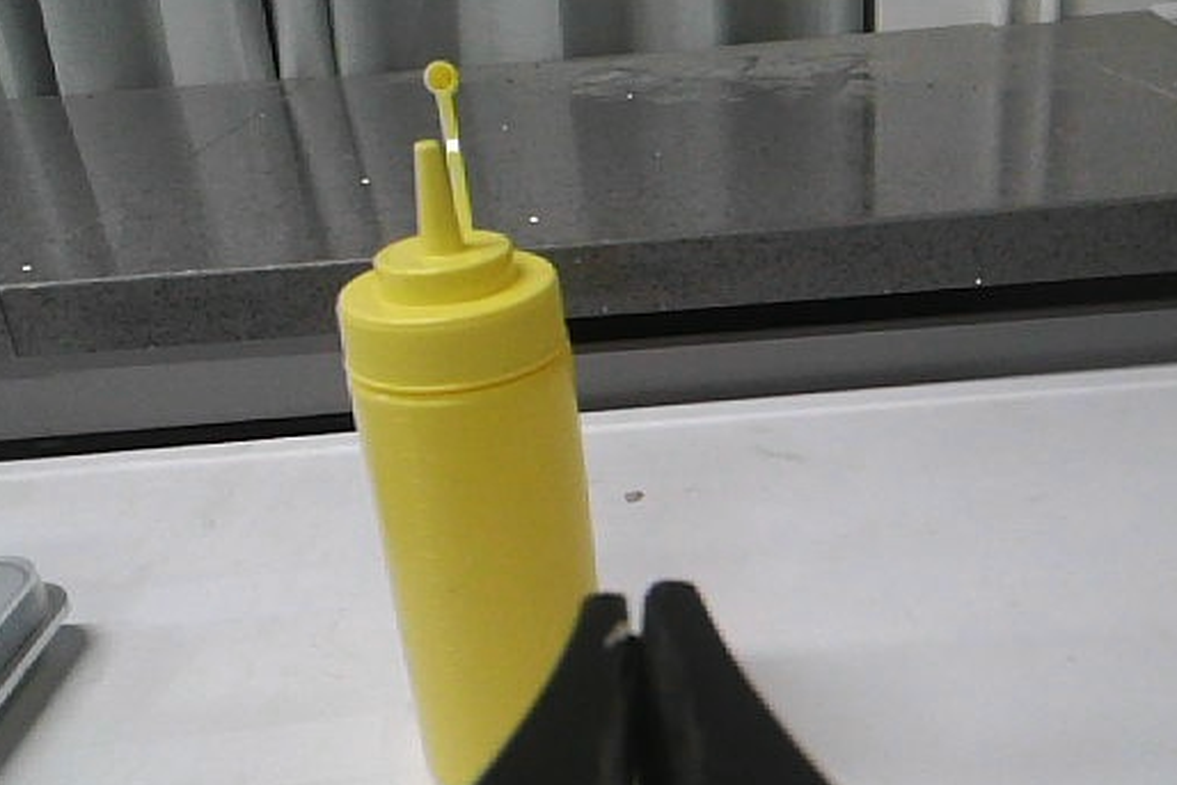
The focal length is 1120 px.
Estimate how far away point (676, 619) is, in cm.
10.4
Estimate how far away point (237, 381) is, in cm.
61.1
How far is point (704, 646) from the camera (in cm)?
9.9
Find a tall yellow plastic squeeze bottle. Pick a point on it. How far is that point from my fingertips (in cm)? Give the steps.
Where the fingertips would meet: pixel (667, 674), depth: about 11.7 cm
Tall yellow plastic squeeze bottle: pixel (459, 362), depth: about 29.1 cm
Forward = object depth - fingertip depth = 29.1 - 11.7 = 17.4 cm
Right of the fingertips: about -4.9 cm
Down from the fingertips: about -3.3 cm
Straight-line distance = sqrt(forward^2 + right^2 + down^2) = sqrt(17.4^2 + (-4.9)^2 + (-3.3)^2) = 18.4 cm
